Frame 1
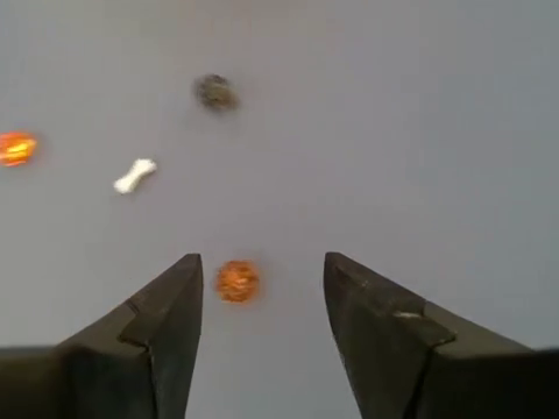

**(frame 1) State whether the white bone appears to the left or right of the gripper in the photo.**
left

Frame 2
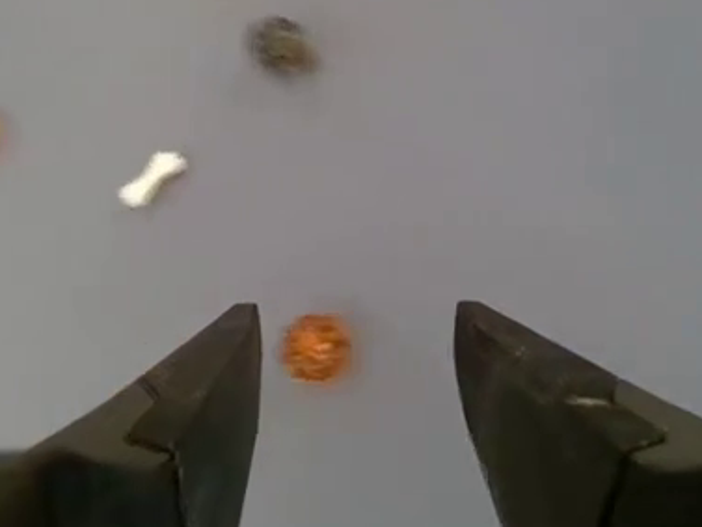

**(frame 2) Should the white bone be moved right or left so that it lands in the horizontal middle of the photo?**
right

